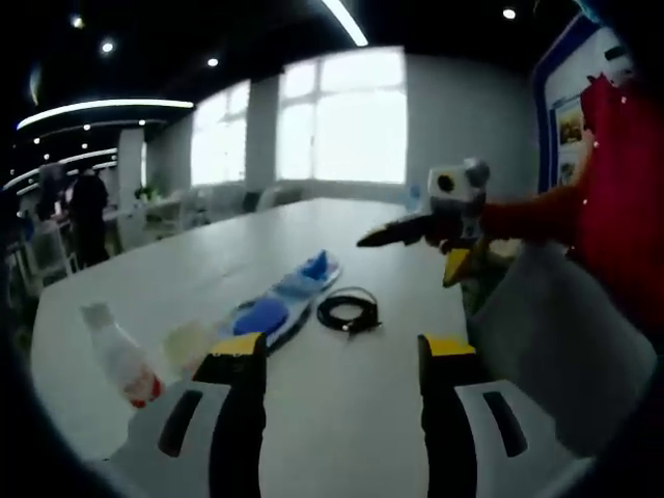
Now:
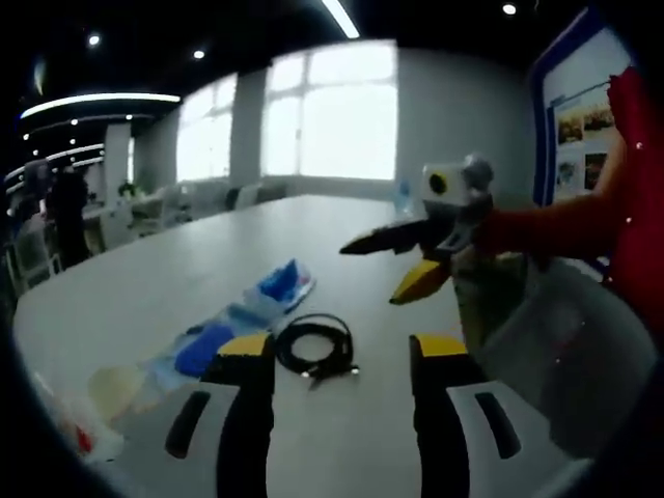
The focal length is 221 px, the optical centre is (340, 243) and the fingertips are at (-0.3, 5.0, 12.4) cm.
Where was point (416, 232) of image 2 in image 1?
[425, 226]
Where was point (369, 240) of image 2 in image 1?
[384, 233]
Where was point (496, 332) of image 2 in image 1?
[485, 302]
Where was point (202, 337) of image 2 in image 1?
[256, 309]
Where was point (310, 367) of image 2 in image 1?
[348, 322]
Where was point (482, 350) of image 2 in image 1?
[476, 316]
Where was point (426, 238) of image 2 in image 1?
[435, 230]
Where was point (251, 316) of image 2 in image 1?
[295, 293]
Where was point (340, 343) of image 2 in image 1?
[368, 310]
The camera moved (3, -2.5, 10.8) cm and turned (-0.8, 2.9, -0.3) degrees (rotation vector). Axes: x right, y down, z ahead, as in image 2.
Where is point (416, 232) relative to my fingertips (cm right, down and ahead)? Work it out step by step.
In image 1: (425, 226)
Lens distortion: too large to triangulate
Depth ≈ 26.6 cm
Right of the camera ≈ 9.5 cm
Down from the camera ≈ -1.4 cm
From the fingertips = (right, down, depth) − fingertips = (9.5, -1.4, 26.6) − (-0.3, 5.0, 12.4) = (9.8, -6.4, 14.2) cm
Between the fingers? no
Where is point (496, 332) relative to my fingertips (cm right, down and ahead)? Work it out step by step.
In image 1: (485, 302)
Lens distortion: too large to triangulate
Depth ≈ 24.2 cm
Right of the camera ≈ 22.6 cm
Down from the camera ≈ 12.9 cm
From the fingertips = (right, down, depth) − fingertips = (22.6, 12.9, 24.2) − (-0.3, 5.0, 12.4) = (22.9, 7.9, 11.8) cm
Between the fingers? no
